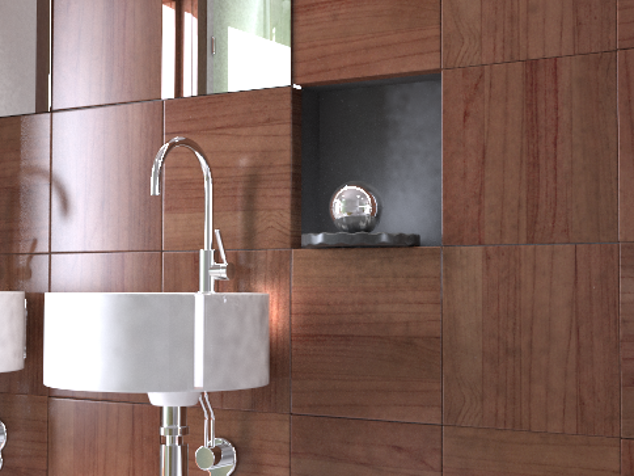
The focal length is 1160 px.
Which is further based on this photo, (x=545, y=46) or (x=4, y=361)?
(x=4, y=361)

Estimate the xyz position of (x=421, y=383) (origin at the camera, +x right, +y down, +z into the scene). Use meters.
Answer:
(0.19, 0.26, 2.10)

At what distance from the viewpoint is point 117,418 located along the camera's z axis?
8.04ft

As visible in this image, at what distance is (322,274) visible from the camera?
2.21 meters

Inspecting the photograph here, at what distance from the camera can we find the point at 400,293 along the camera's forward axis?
213 cm

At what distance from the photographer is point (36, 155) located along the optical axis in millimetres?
2603

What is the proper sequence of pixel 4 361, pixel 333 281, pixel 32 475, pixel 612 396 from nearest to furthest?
pixel 612 396 → pixel 333 281 → pixel 4 361 → pixel 32 475

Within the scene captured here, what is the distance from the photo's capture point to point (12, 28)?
2.65m

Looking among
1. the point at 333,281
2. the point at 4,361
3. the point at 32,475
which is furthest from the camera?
the point at 32,475

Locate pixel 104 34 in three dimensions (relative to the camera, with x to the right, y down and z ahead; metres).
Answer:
(-0.46, -0.44, 2.51)

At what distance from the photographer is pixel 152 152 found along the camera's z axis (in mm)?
2432

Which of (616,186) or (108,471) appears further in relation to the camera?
(108,471)

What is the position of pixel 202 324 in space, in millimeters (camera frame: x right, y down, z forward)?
(-195, 147, 1965)

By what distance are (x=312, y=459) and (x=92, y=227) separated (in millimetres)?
720

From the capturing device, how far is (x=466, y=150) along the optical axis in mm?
2073

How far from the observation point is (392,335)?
2.13 metres

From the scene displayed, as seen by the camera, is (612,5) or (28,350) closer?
(612,5)

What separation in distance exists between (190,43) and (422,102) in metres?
0.50

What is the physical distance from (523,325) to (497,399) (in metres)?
0.14

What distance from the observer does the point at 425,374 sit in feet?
6.88

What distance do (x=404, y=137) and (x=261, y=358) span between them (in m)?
0.53

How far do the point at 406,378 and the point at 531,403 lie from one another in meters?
0.24

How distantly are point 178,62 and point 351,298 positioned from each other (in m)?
0.63
